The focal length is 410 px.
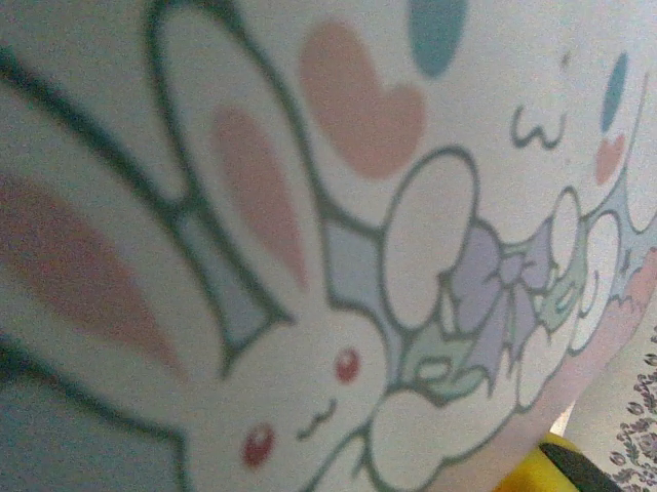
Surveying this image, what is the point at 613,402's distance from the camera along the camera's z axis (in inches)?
18.37

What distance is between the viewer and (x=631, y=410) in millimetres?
455

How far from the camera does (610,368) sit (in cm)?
47.9

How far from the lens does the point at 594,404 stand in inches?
18.80

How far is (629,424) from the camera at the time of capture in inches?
17.82

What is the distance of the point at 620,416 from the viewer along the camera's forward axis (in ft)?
1.51

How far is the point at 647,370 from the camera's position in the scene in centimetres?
45.6

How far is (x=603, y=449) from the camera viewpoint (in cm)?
46.1

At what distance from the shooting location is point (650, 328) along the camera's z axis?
46.6cm
